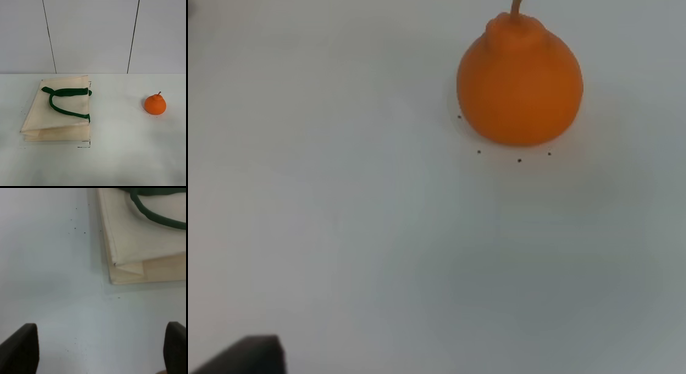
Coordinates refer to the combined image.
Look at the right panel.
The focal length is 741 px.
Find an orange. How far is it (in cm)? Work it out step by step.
Position in the image: (519, 84)
Endpoints: (478, 38), (559, 134)
Size in the image = sqrt((559 - 478)^2 + (134 - 38)^2) = 126 px
Physical size: about 8.2 cm
Depth = focal length * physical size / size in the image = 741 * 8.2 / 126 = 48.2 cm
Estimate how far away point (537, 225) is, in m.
0.462
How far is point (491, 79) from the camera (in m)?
0.473
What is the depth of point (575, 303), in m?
0.423
